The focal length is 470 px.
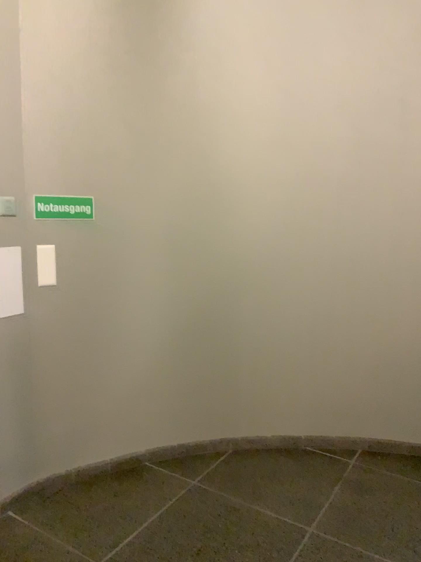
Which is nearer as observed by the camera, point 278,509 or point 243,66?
point 278,509

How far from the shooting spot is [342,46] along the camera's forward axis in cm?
266

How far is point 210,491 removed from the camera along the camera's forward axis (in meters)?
2.47

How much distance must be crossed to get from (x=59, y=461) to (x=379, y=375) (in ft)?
6.44

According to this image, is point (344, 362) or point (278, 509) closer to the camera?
point (278, 509)

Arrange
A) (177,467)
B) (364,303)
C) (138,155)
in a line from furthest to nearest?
1. (364,303)
2. (177,467)
3. (138,155)

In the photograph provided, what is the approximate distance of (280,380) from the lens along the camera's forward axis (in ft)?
9.69

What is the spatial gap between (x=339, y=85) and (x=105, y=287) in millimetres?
1763

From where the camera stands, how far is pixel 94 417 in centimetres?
261

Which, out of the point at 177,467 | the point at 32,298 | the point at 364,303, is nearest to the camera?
the point at 32,298

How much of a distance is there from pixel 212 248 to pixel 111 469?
1388 millimetres

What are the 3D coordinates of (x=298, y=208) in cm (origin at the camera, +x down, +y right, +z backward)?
(-40, 53, -280)

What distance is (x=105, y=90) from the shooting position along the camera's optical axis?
2.38m

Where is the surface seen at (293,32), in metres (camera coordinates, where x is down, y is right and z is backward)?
(-1.37, 0.48, -2.64)

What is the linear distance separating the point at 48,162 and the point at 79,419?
4.50ft

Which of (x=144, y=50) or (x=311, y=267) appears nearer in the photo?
(x=144, y=50)

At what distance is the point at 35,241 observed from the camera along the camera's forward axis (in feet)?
7.52

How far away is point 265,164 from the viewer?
8.98 ft

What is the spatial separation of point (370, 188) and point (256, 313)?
101 cm

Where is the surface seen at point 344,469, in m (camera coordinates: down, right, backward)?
(1.13, 0.78, -2.71)

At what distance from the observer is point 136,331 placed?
8.73 ft

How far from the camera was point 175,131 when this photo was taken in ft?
8.47

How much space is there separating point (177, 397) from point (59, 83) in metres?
1.84
